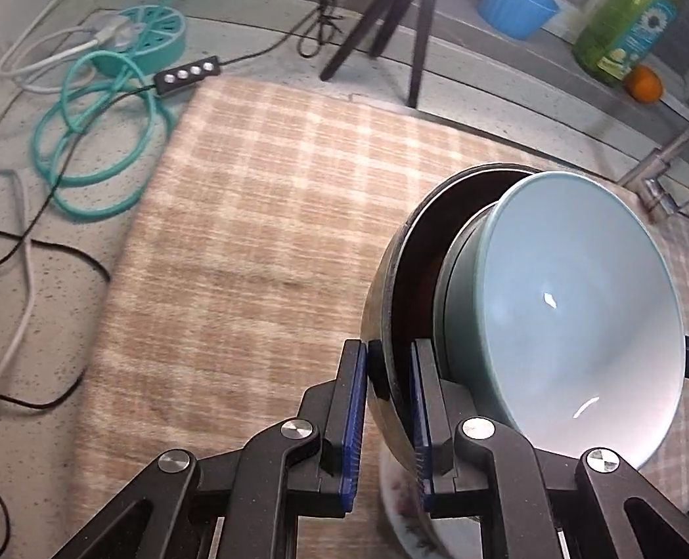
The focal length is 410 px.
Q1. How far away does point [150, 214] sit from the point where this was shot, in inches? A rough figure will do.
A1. Roughly 10 in.

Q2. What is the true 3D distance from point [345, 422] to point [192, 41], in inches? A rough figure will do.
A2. Roughly 19 in.

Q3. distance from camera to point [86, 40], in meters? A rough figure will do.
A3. Roughly 0.34 m.

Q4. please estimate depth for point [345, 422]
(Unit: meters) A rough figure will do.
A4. Roughly 0.09 m.

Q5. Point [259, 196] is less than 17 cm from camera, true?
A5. No.

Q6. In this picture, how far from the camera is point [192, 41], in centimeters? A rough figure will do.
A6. Roughly 40 cm.

